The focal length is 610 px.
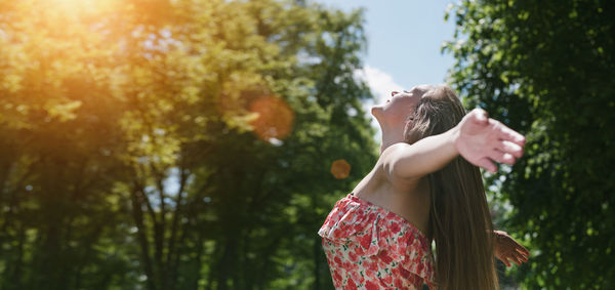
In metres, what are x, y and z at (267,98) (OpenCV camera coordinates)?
(-1.16, -1.33, 17.52)

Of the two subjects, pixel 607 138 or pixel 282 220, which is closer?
pixel 607 138

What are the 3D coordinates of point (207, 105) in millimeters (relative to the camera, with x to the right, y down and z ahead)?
(-2253, -901, 13727)

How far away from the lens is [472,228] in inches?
99.8

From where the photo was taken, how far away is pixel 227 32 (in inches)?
680

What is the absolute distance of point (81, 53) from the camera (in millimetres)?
9578

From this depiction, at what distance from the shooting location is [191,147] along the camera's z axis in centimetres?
1925

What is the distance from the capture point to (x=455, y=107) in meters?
2.65

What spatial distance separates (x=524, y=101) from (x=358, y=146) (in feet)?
38.0

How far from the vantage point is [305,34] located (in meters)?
22.5

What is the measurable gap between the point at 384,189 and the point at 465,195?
1.12 ft

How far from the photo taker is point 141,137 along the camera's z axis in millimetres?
14297

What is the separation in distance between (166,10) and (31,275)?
352 inches

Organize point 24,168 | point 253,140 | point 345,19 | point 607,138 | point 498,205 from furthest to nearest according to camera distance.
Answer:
1. point 345,19
2. point 253,140
3. point 24,168
4. point 498,205
5. point 607,138

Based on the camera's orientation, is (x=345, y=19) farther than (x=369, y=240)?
Yes

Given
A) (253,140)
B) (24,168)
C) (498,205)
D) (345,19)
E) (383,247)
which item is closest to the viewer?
(383,247)

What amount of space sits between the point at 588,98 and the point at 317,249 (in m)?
16.0

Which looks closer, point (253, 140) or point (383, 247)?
point (383, 247)

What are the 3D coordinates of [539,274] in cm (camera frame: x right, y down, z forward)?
(371, 206, 972)

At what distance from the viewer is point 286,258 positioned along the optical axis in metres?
26.3

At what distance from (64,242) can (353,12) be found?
531 inches

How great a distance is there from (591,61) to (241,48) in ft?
35.5

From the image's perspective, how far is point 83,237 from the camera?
18.2 m
